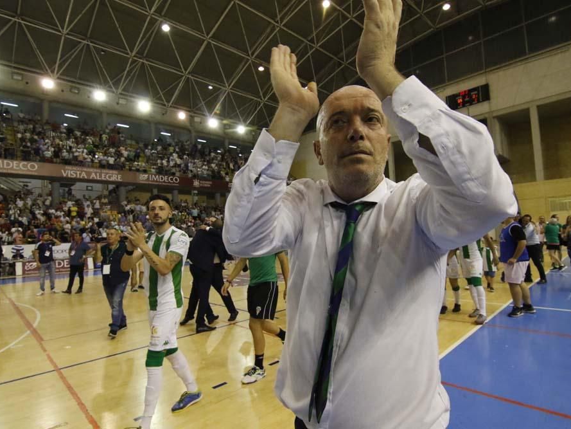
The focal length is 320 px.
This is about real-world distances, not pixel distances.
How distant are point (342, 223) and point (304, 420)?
2.41 feet

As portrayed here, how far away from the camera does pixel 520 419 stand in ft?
9.54

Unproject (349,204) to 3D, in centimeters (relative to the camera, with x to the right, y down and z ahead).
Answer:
(23, -4, 118)

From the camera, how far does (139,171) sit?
21.7m

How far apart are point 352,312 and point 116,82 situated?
25.1m

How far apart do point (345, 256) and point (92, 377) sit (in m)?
4.63

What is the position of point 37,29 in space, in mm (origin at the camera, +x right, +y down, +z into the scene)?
(-13607, -10158, 17743)

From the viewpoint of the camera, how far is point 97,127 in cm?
2402

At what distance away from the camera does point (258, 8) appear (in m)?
19.4

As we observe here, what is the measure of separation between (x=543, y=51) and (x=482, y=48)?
3408mm

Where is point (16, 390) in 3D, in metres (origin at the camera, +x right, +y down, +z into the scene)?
(-3.24, 2.12, 3.90)

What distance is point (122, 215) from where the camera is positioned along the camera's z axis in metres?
20.8

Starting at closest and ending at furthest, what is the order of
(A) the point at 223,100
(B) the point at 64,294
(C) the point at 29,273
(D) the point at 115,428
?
1. (D) the point at 115,428
2. (B) the point at 64,294
3. (C) the point at 29,273
4. (A) the point at 223,100

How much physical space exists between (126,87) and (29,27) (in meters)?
5.76

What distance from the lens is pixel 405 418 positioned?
3.35 ft

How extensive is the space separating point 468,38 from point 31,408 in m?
27.6

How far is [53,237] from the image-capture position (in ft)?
51.1

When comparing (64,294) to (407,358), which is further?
(64,294)

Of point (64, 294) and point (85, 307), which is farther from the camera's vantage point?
point (64, 294)

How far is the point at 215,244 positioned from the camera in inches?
256

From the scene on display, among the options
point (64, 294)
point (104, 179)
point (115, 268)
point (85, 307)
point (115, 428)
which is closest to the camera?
point (115, 428)

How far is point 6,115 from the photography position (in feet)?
65.6

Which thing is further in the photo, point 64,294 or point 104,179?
point 104,179
